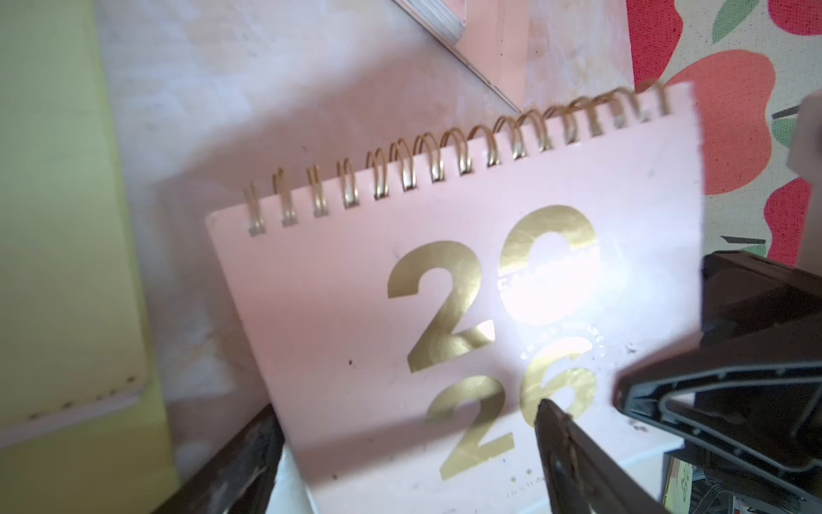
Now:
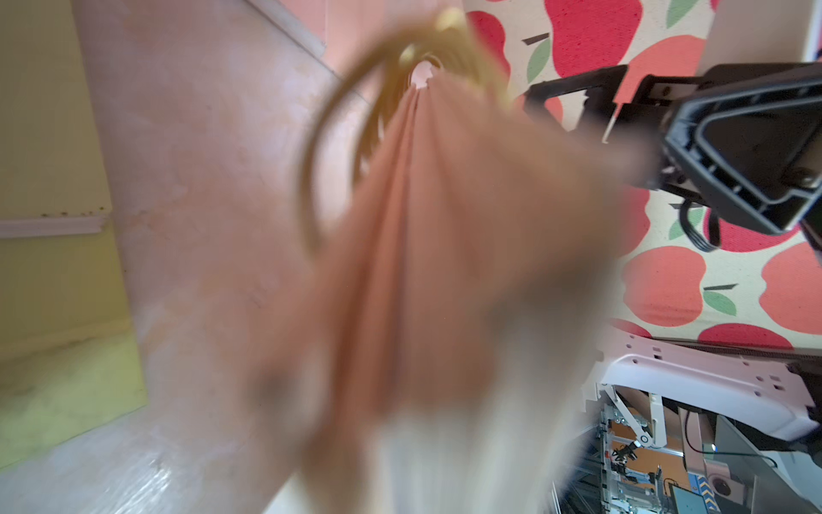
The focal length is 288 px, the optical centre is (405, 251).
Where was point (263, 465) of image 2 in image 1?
out of view
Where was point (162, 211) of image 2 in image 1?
[235, 328]
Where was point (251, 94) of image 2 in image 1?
[361, 118]
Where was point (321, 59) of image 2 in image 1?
[453, 48]
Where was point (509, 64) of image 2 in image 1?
[680, 21]
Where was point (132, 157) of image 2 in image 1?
[194, 251]
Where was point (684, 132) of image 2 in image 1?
moved
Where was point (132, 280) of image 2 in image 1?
[191, 446]
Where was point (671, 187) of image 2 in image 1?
moved
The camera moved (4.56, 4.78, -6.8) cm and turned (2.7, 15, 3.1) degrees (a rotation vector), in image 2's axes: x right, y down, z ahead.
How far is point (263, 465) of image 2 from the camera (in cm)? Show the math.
Match in image 1: out of view, so can't triangulate
Depth by eye ≈ 17.1 cm
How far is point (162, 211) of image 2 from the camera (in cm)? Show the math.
Match in image 1: (235, 328)
Lens distortion: small
With the camera's turn undone = (235, 328) rotated by (-2.7, -15, -3.1) degrees = (113, 376)
Parallax in y = 376 - 211 = 165 px
Pixels from centre = 376 - 251 = 125 px
Depth = (focal length · move down - pixels from centre · move ahead) / parallax = (288 · 4.78 - 125 · (-6.8)) / 165 = (1376.64 - (-850)) / 165 = 2226.64 / 165 = 13.5 cm
